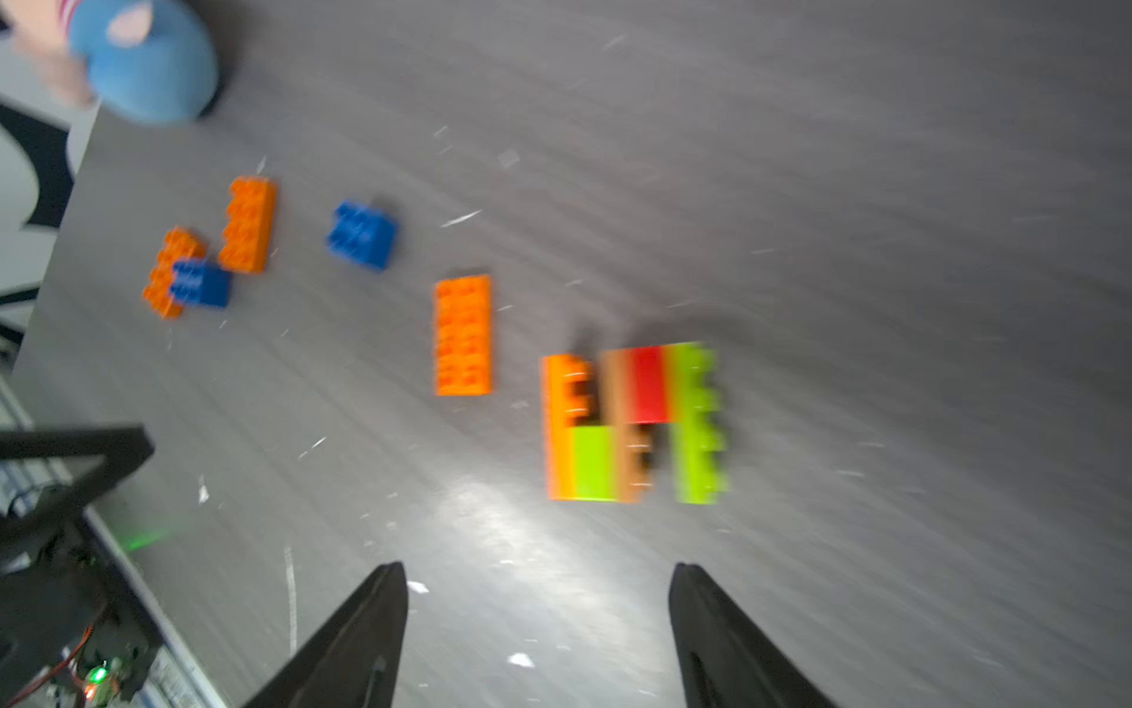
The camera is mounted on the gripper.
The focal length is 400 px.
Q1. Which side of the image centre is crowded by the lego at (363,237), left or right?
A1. Left

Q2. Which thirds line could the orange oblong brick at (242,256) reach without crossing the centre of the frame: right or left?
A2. Left

